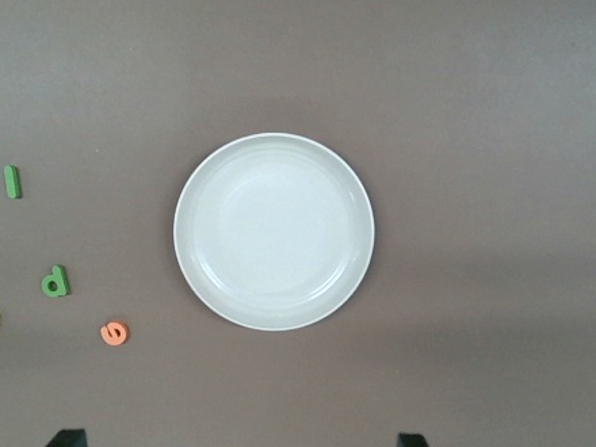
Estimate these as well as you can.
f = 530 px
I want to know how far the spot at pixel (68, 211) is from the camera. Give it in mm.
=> 531 mm
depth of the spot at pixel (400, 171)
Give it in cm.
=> 53.9 cm
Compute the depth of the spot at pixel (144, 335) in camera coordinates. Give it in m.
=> 0.553 m
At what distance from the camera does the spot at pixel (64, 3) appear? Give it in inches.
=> 19.8 in
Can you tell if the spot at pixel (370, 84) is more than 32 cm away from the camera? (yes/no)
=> yes
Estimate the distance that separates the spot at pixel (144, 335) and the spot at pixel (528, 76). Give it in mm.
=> 475 mm
